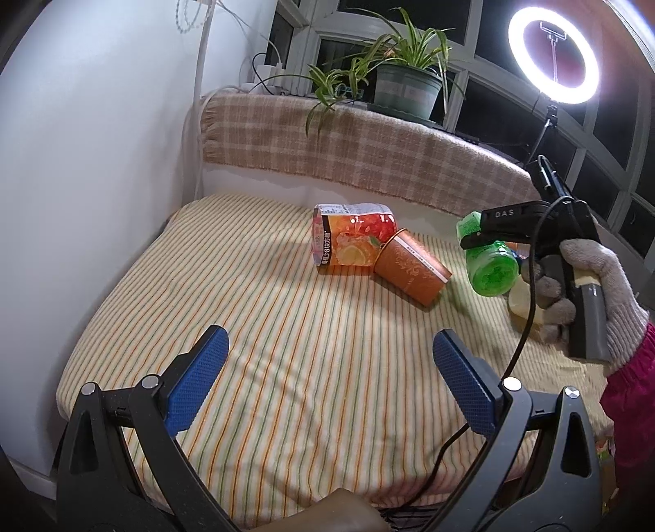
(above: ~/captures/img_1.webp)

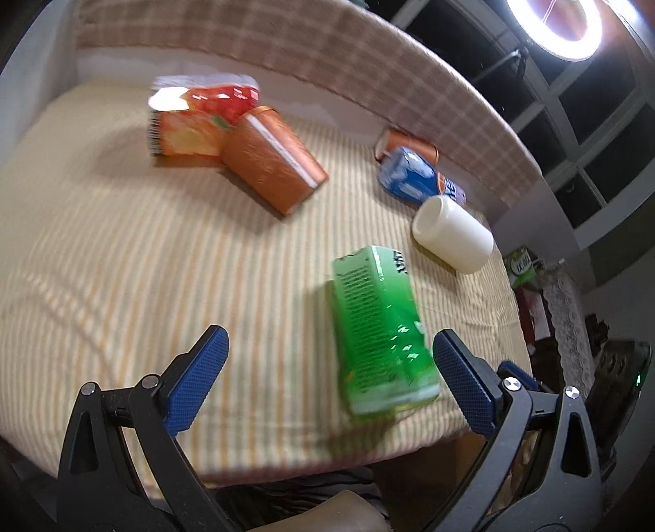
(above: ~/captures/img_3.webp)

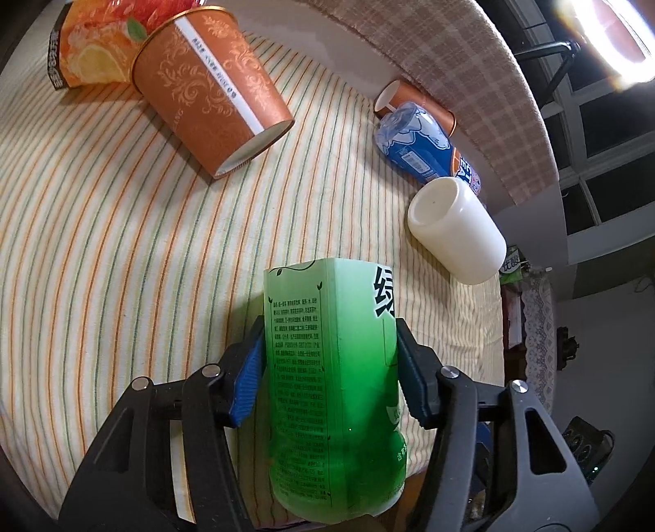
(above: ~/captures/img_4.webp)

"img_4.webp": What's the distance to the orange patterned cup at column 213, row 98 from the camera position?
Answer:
The camera's distance to the orange patterned cup at column 213, row 98 comes out to 8.4cm.
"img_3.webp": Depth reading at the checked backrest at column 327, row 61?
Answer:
From where the picture was taken, the checked backrest at column 327, row 61 is about 25.2cm away.
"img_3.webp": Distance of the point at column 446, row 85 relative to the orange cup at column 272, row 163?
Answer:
The orange cup at column 272, row 163 and the point at column 446, row 85 are 29.4cm apart.
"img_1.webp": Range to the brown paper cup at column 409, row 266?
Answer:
In camera coordinates, the brown paper cup at column 409, row 266 has a depth of 28.1cm.
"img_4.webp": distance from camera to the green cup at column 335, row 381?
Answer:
The green cup at column 335, row 381 lies at roughly 8.1cm from the camera.
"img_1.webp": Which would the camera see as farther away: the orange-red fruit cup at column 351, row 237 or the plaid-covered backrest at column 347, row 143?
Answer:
Comparing the plaid-covered backrest at column 347, row 143 and the orange-red fruit cup at column 351, row 237, the more distant object is the plaid-covered backrest.
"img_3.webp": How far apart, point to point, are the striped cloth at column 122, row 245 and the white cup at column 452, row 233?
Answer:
Measured point to point, the striped cloth at column 122, row 245 and the white cup at column 452, row 233 are 32.6cm apart.
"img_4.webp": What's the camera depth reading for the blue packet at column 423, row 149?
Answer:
Seen from the camera, the blue packet at column 423, row 149 lies at a depth of 20.7cm.
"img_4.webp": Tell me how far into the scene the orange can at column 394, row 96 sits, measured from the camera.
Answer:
The orange can at column 394, row 96 sits 22.7cm from the camera.
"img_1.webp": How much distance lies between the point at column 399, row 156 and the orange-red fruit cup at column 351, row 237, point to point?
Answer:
Taking depth into account, the point at column 399, row 156 and the orange-red fruit cup at column 351, row 237 are 19.3cm apart.
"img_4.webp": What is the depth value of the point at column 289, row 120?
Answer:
In camera coordinates, the point at column 289, row 120 has a depth of 10.7cm.
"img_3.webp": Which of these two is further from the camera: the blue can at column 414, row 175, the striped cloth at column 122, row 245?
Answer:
Out of the blue can at column 414, row 175 and the striped cloth at column 122, row 245, the one further from the camera is the blue can.
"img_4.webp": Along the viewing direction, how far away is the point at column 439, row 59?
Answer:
The z-distance from the camera to the point at column 439, row 59 is 19.4cm.
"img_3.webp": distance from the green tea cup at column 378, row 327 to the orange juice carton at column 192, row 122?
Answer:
From the green tea cup at column 378, row 327 to the orange juice carton at column 192, row 122 it is 21.0cm.
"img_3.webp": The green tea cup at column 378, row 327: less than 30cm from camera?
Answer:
yes
